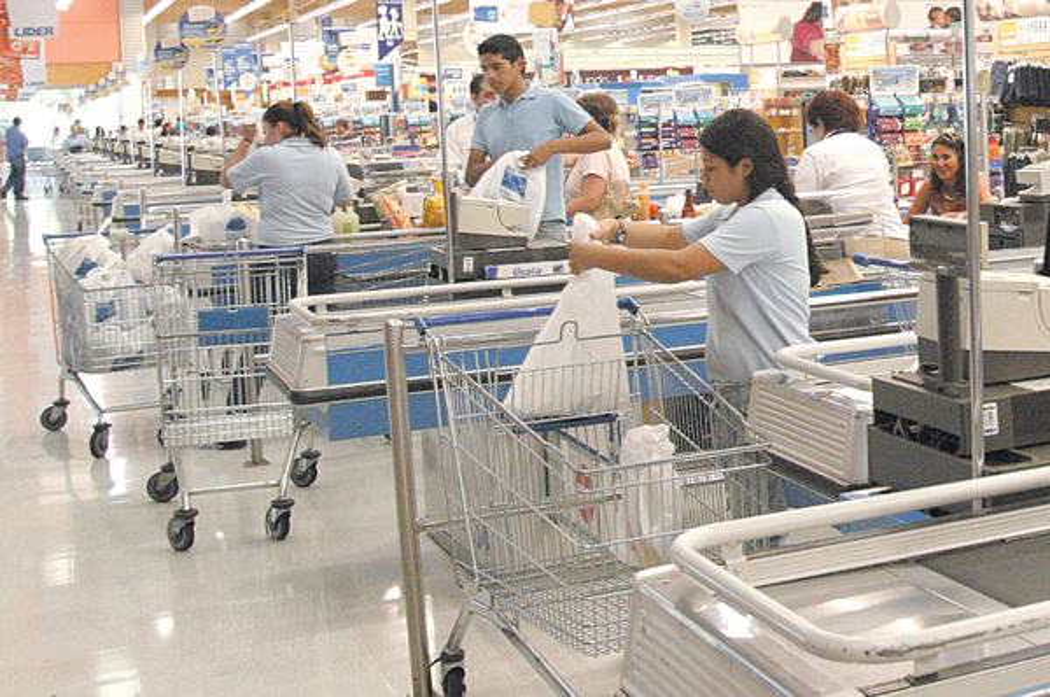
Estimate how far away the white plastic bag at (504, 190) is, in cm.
458.2
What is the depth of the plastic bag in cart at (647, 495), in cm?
257.2
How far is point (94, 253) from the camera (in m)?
6.145
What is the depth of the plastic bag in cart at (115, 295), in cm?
566.0
